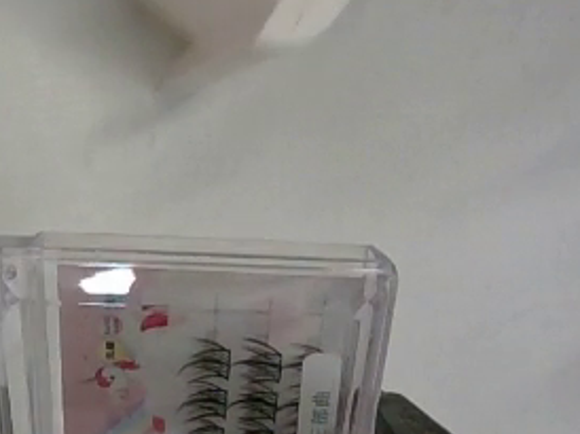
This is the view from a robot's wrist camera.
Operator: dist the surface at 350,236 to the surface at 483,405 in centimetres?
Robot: 10.1 centimetres
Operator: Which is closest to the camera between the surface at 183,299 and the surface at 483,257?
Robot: the surface at 183,299
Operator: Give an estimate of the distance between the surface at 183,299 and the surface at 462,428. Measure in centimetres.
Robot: 26.4 centimetres
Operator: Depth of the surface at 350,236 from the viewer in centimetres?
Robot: 33.9 centimetres
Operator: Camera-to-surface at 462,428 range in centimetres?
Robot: 36.1 centimetres
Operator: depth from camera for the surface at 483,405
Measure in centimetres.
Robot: 36.7 centimetres
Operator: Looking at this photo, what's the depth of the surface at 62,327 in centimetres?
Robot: 12.5 centimetres
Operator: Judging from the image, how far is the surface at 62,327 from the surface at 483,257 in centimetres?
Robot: 27.4 centimetres
